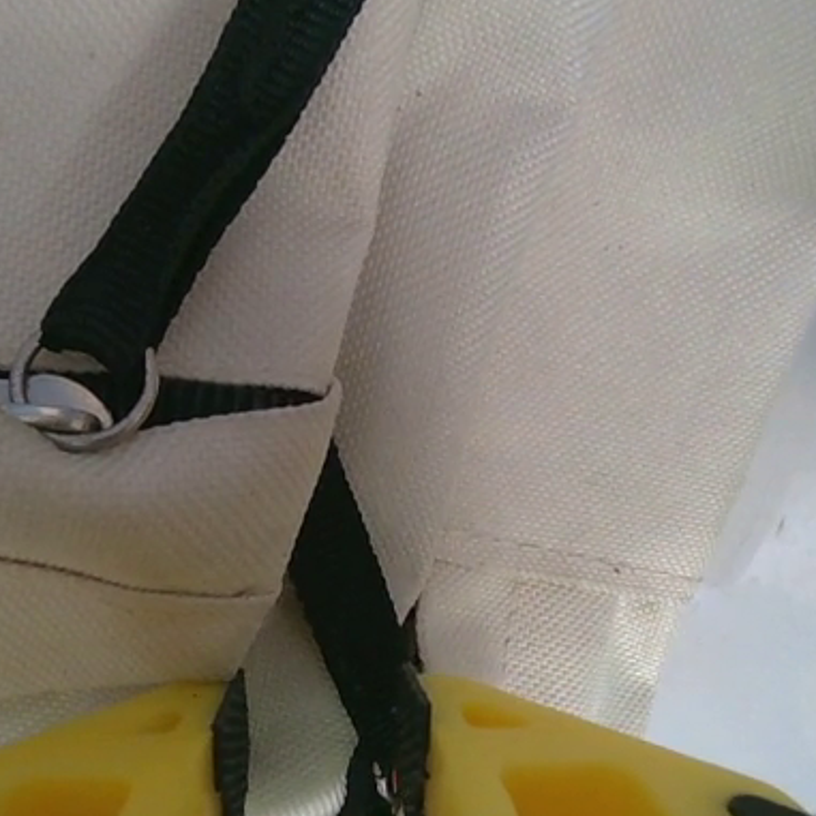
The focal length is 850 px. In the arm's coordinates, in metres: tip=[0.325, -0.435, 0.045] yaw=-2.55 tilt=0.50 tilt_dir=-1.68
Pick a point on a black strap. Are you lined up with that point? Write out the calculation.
Black strap: at (352, 596)
Going straight down, the gripper lands at: (318, 708)
Offset right in the picture ~ 0.003 m
Offset up in the picture ~ 0.014 m
Picture right, in the arm's axes = (cos(yaw), sin(yaw)) = (cos(-2.55), sin(-2.55)) = (-0.830, -0.558)
Picture up, in the arm's axes = (-sin(yaw), cos(yaw)) = (0.558, -0.830)
Move = offset right * picture right + offset up * picture up = 0.003 * (-0.830, -0.558) + 0.014 * (0.558, -0.830) = (0.005, -0.013) m
Goal = tip + move = (0.325, -0.435) + (0.005, -0.013) = (0.330, -0.448) m
Distance to move = sqrt(0.005**2 + (-0.013)**2) = 0.014 m
Lined up (within 0.02 m)? 0.014 < 0.02, so yes
